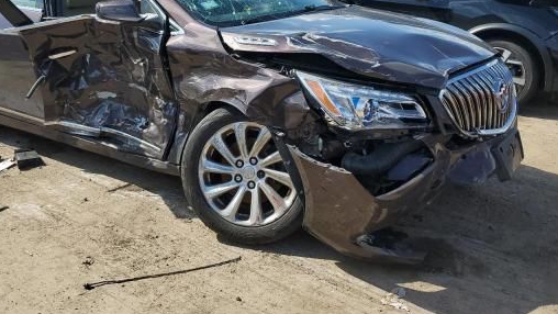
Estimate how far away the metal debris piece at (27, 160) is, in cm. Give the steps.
Edges: (14, 160), (43, 160)
Actual size ≈ 22.5 cm
Size in pixels = 43 - 14 = 29 px
Focal length ≈ 600 px
Distance = focal length · actual size / size in pixels = 600 · 22.5 / 29 = 465.5 cm
